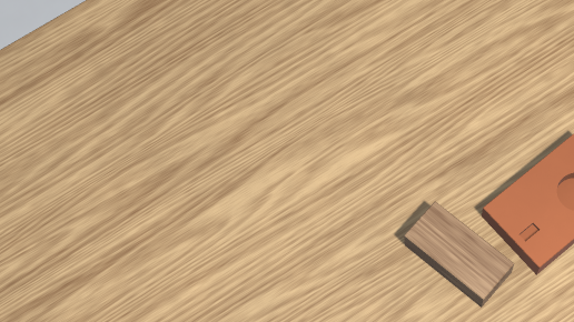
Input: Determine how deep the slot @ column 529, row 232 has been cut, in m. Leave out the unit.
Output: 0.004
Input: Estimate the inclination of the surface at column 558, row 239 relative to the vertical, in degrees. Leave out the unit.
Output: 90
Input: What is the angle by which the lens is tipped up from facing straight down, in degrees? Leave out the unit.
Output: 24
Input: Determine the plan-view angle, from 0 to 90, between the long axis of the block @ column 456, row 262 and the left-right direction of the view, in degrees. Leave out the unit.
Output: 43
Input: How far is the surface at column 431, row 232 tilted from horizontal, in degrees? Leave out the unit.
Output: 0
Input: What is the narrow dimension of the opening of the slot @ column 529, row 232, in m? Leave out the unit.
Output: 0.007
